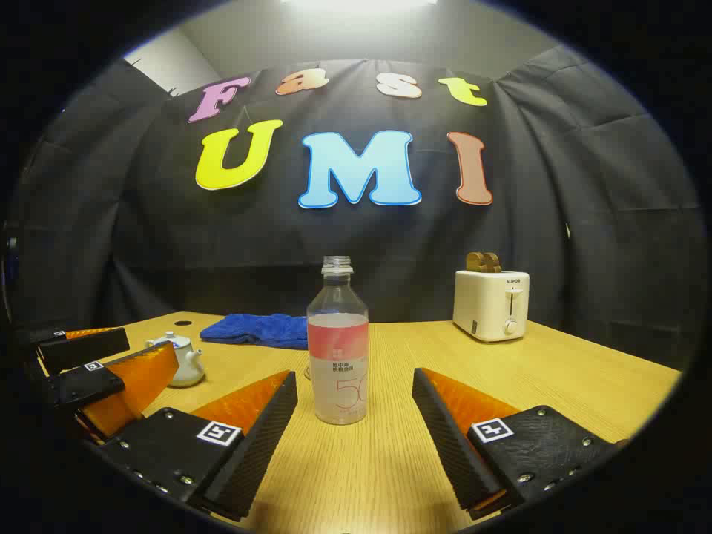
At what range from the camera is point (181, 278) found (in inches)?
25.95

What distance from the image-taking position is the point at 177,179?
0.634 meters

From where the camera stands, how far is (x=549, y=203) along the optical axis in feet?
2.104

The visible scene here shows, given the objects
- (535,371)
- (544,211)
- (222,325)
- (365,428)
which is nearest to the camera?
(365,428)

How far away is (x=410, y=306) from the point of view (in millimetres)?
663

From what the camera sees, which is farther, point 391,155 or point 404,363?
point 391,155

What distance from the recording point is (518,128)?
2.088 feet

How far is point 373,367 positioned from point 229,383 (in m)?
0.231

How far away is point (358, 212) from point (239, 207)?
1.220 ft

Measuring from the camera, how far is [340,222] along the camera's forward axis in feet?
2.144

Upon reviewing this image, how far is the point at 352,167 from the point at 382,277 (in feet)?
1.233

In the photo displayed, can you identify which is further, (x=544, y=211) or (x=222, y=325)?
(x=544, y=211)

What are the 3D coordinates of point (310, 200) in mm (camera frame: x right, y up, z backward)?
(-130, 216, -651)

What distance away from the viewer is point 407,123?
0.651 m

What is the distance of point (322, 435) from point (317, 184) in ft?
2.184

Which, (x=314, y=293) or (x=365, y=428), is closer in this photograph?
(x=365, y=428)

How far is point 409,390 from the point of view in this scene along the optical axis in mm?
275

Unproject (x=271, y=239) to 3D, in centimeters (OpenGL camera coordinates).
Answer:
(-24.4, 9.0, -65.8)

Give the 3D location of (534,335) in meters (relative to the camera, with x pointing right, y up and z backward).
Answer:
(0.413, -0.175, -0.415)

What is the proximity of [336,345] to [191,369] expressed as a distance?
24.7 centimetres

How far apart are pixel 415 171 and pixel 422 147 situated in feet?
0.366

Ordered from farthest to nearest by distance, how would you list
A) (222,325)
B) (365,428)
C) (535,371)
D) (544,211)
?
(544,211) > (222,325) > (535,371) > (365,428)

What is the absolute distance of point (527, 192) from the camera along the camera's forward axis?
64.3 centimetres
